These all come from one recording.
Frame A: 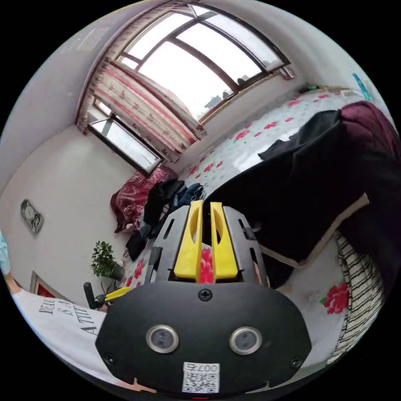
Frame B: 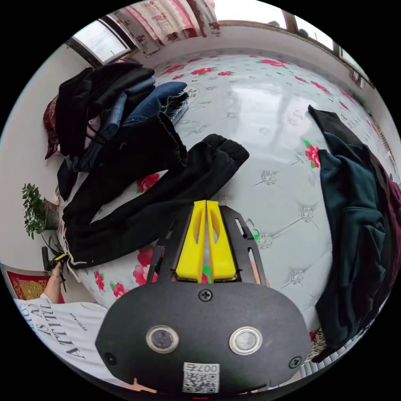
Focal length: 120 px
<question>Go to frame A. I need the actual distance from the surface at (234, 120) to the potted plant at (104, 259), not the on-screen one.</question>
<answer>219.1 cm</answer>
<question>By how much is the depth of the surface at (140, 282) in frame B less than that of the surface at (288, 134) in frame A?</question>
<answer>28.5 cm</answer>
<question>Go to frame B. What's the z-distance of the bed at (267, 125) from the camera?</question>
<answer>23.4 cm</answer>
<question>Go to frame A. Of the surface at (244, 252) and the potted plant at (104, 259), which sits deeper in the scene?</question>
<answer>the potted plant at (104, 259)</answer>
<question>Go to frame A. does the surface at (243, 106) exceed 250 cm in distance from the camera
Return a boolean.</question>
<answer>false</answer>
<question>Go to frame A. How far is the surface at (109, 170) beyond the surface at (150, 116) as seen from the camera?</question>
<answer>31.5 cm</answer>
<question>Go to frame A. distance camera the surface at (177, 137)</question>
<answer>146.9 cm</answer>
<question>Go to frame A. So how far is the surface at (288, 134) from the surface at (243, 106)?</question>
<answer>99.2 cm</answer>
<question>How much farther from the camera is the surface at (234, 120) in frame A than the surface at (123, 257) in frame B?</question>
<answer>100.3 cm</answer>
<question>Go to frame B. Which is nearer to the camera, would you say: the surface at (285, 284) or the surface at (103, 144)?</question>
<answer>the surface at (285, 284)</answer>
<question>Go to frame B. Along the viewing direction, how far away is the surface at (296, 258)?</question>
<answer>16.7 cm</answer>
